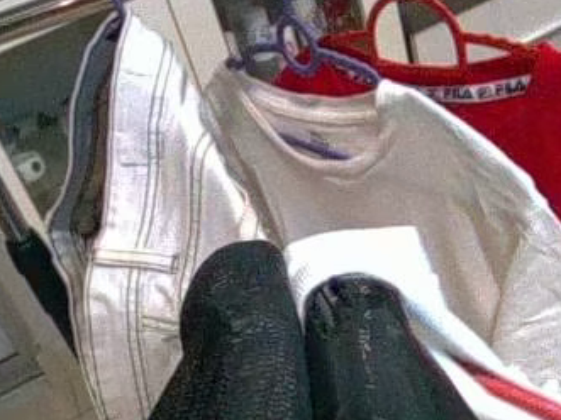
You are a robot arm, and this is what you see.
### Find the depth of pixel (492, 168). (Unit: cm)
37.6

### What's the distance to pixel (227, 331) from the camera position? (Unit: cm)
7.4

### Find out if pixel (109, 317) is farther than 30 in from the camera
No

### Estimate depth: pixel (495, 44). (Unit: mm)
428

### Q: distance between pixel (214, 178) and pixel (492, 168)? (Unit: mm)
152

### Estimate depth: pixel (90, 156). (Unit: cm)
48.5

